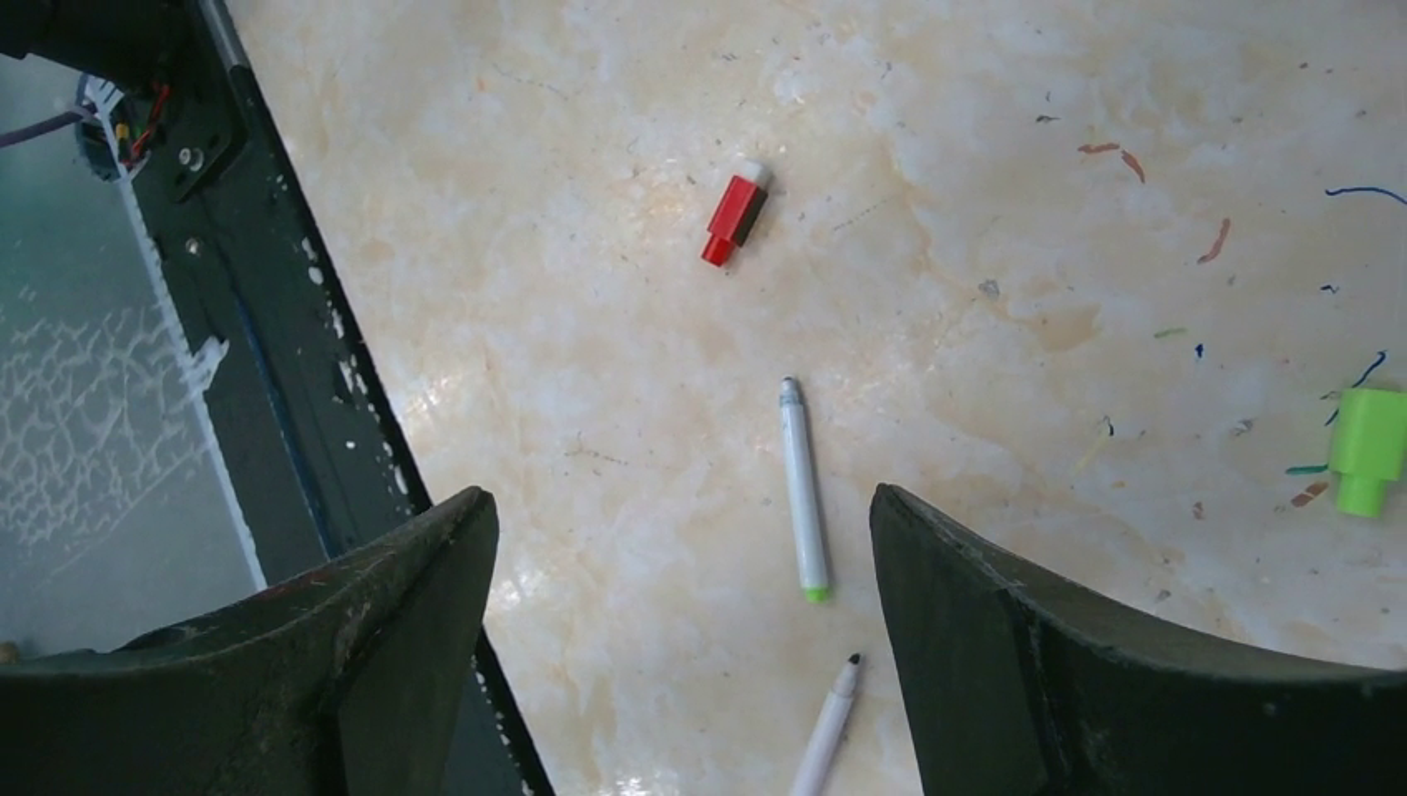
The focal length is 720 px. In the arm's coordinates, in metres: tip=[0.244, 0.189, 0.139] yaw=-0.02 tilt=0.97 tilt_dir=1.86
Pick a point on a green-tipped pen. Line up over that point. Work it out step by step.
Green-tipped pen: pixel (803, 511)
Where the gripper would land: (828, 469)
Gap right in the image ~ -0.008 m
Gap up in the image ~ -0.015 m
Image right, in the arm's axes = (cos(yaw), sin(yaw)) = (cos(-0.02), sin(-0.02)) = (1.000, -0.020)
Image up, in the arm's axes = (-sin(yaw), cos(yaw)) = (0.020, 1.000)
Move = gap right * image right + gap up * image up = -0.008 * (1.000, -0.020) + (-0.015) * (0.020, 1.000) = (-0.008, -0.015) m
Goal = tip + move = (0.244, 0.189) + (-0.008, -0.015) = (0.236, 0.174) m
Length of the move = sqrt((-0.008)**2 + (-0.015)**2) = 0.017 m
Already lined up (within 0.02 m)? 0.017 < 0.02, so yes
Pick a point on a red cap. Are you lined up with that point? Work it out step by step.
Red cap: pixel (732, 214)
Where the gripper would land: (828, 469)
Gap right in the image ~ -0.033 m
Gap up in the image ~ 0.095 m
Image right, in the arm's axes = (cos(yaw), sin(yaw)) = (cos(-0.02), sin(-0.02)) = (1.000, -0.020)
Image up, in the arm's axes = (-sin(yaw), cos(yaw)) = (0.020, 1.000)
Move = gap right * image right + gap up * image up = -0.033 * (1.000, -0.020) + 0.095 * (0.020, 1.000) = (-0.031, 0.096) m
Goal = tip + move = (0.244, 0.189) + (-0.031, 0.096) = (0.213, 0.285) m
Length of the move = sqrt((-0.031)**2 + 0.096**2) = 0.101 m
Lined up (within 0.02 m)? 0.101 >= 0.02, so no
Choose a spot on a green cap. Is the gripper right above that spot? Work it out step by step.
Green cap: pixel (1368, 448)
Where the gripper would land: (828, 469)
Gap right in the image ~ 0.153 m
Gap up in the image ~ 0.011 m
Image right, in the arm's axes = (cos(yaw), sin(yaw)) = (cos(-0.02), sin(-0.02)) = (1.000, -0.020)
Image up, in the arm's axes = (-sin(yaw), cos(yaw)) = (0.020, 1.000)
Move = gap right * image right + gap up * image up = 0.153 * (1.000, -0.020) + 0.011 * (0.020, 1.000) = (0.153, 0.008) m
Goal = tip + move = (0.244, 0.189) + (0.153, 0.008) = (0.397, 0.197) m
Length of the move = sqrt(0.153**2 + 0.008**2) = 0.153 m
Lined up (within 0.02 m)? 0.153 >= 0.02, so no
